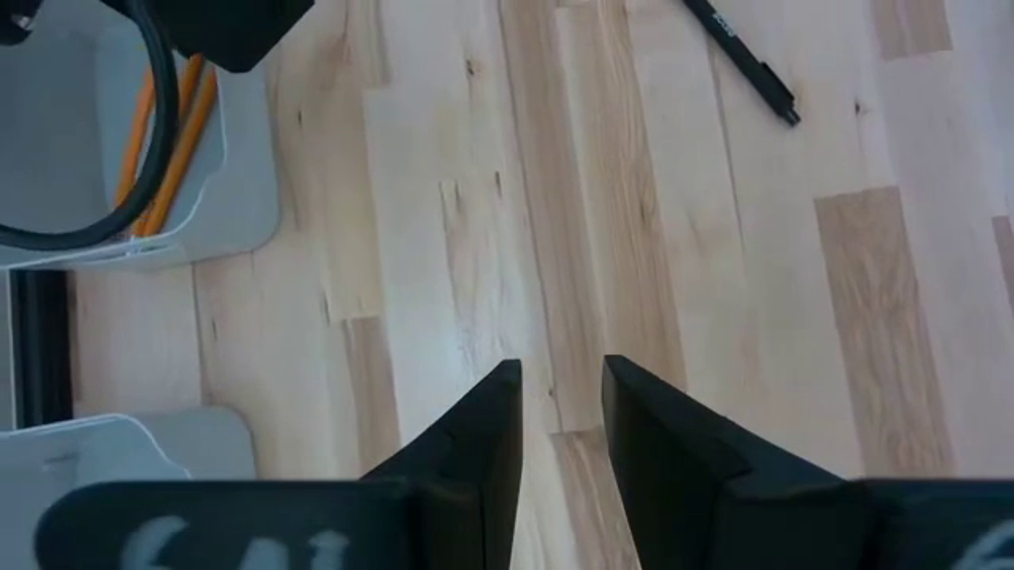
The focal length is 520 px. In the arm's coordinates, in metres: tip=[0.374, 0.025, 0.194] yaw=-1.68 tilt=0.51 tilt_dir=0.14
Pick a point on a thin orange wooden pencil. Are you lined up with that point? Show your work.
Thin orange wooden pencil: pixel (187, 141)
Going straight down, the gripper lands at: (576, 369)
Error right in the image: about -0.256 m
Error up in the image: about 0.152 m
Image right, in the arm's axes = (cos(yaw), sin(yaw)) = (cos(-1.68), sin(-1.68)) = (-0.109, -0.994)
Image up, in the arm's axes = (-sin(yaw), cos(yaw)) = (0.994, -0.109)
Move = error right * image right + error up * image up = -0.256 * (-0.109, -0.994) + 0.152 * (0.994, -0.109) = (0.179, 0.238) m
Target = tip + move = (0.374, 0.025) + (0.179, 0.238) = (0.553, 0.263) m
Distance to move = sqrt(0.179^2 + 0.238^2) = 0.298 m
Lined up (within 0.02 m)? 0.298 >= 0.02, so no
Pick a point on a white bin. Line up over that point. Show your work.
White bin: pixel (72, 72)
Going straight down, the gripper lands at: (576, 369)
Error right in the image: about -0.330 m
Error up in the image: about 0.197 m
Image right, in the arm's axes = (cos(yaw), sin(yaw)) = (cos(-1.68), sin(-1.68)) = (-0.109, -0.994)
Image up, in the arm's axes = (-sin(yaw), cos(yaw)) = (0.994, -0.109)
Move = error right * image right + error up * image up = -0.330 * (-0.109, -0.994) + 0.197 * (0.994, -0.109) = (0.232, 0.307) m
Target = tip + move = (0.374, 0.025) + (0.232, 0.307) = (0.606, 0.332) m
Distance to move = sqrt(0.232^2 + 0.307^2) = 0.385 m
Already lined up (within 0.02 m)? 0.385 >= 0.02, so no
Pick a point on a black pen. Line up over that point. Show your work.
Black pen: pixel (769, 86)
Going straight down, the gripper lands at: (576, 369)
Error right in the image: about 0.115 m
Error up in the image: about 0.162 m
Image right, in the arm's axes = (cos(yaw), sin(yaw)) = (cos(-1.68), sin(-1.68)) = (-0.109, -0.994)
Image up, in the arm's axes = (-sin(yaw), cos(yaw)) = (0.994, -0.109)
Move = error right * image right + error up * image up = 0.115 * (-0.109, -0.994) + 0.162 * (0.994, -0.109) = (0.148, -0.132) m
Target = tip + move = (0.374, 0.025) + (0.148, -0.132) = (0.522, -0.107) m
Distance to move = sqrt(0.148^2 + (-0.132)^2) = 0.198 m
Already lined up (within 0.02 m)? 0.198 >= 0.02, so no
